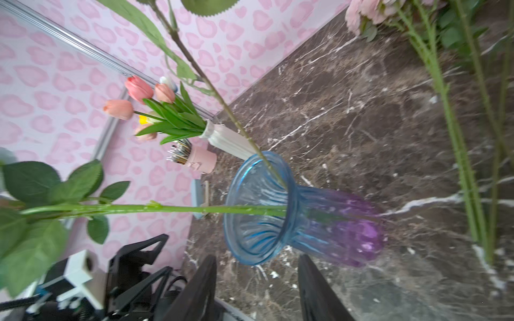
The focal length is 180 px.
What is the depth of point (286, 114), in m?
0.53
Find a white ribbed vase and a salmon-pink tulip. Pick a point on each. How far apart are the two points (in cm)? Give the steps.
White ribbed vase: at (223, 138), depth ~ 48.8 cm
Salmon-pink tulip: at (118, 108), depth ~ 32.1 cm
Difference in the image plane ~ 16.2 cm
Depth difference = 48.8 - 32.1 = 16.7 cm
Distance = sqrt(difference in the image plane**2 + depth difference**2) = sqrt(16.2**2 + 16.7**2) = 23.3 cm
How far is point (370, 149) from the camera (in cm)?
32.0
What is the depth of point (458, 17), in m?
0.26
